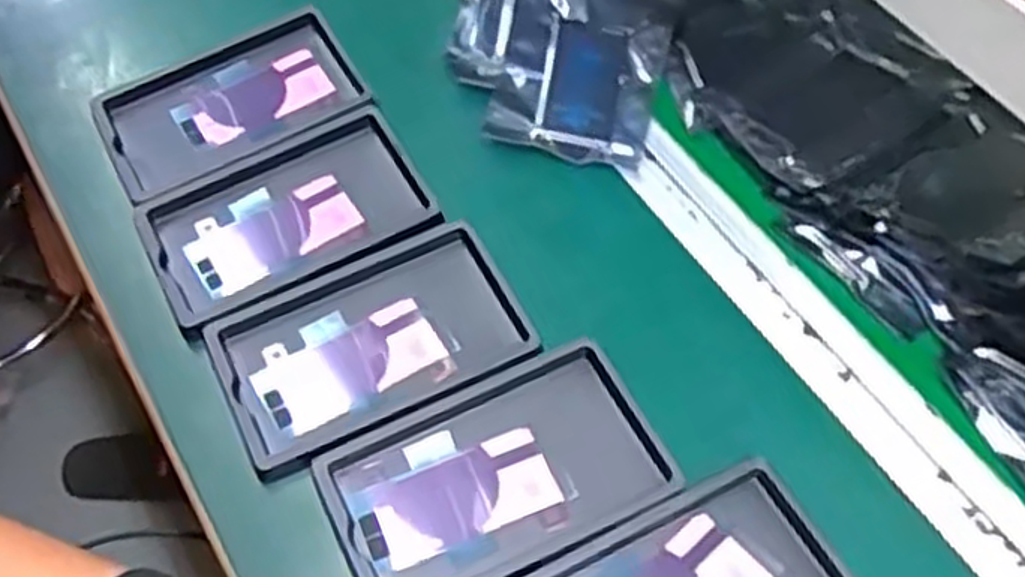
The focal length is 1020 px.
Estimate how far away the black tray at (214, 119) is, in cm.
63.9
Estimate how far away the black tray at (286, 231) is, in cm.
58.8
